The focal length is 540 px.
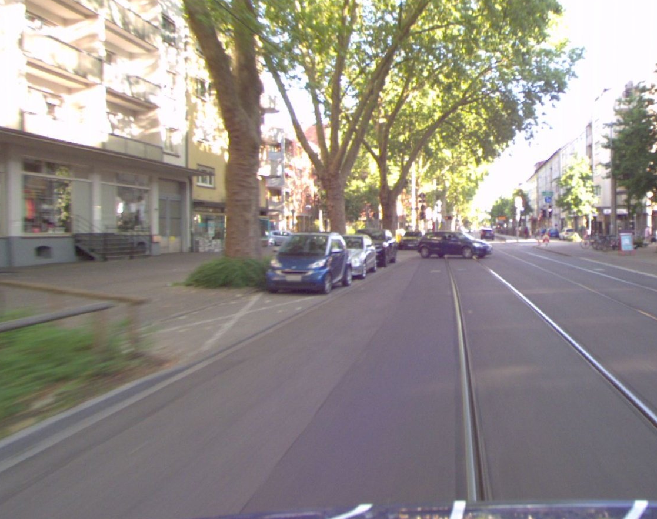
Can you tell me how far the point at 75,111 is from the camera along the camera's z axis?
1044 inches

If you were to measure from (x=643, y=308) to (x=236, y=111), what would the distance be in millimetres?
10721

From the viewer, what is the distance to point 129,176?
102 ft

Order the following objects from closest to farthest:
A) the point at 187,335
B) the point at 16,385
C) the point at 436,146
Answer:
the point at 16,385 < the point at 187,335 < the point at 436,146

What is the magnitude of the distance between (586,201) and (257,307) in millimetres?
50430

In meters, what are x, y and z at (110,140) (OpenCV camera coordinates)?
(-9.10, -5.41, 26.83)

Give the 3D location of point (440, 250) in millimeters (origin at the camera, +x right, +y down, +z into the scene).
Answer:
(6094, -510, 27456)

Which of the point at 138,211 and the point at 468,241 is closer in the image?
the point at 468,241

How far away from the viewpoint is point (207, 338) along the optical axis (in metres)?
9.31

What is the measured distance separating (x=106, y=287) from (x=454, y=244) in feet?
50.6

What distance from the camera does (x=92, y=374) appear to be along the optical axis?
6738 millimetres

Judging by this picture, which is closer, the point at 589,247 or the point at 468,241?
the point at 468,241

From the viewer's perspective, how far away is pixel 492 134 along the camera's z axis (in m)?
42.6

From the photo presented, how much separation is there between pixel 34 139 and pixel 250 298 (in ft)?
39.4

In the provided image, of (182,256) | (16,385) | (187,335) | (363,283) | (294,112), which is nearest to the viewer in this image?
(16,385)

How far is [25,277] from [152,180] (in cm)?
1160

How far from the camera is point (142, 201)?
100ft

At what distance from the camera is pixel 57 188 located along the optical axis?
2583 centimetres

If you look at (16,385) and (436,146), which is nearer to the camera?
(16,385)

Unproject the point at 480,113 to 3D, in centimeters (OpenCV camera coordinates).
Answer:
(1228, -1168, 4050)

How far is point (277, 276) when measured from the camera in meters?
13.5

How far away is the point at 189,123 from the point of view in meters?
34.2

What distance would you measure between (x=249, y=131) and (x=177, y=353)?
7.81 metres
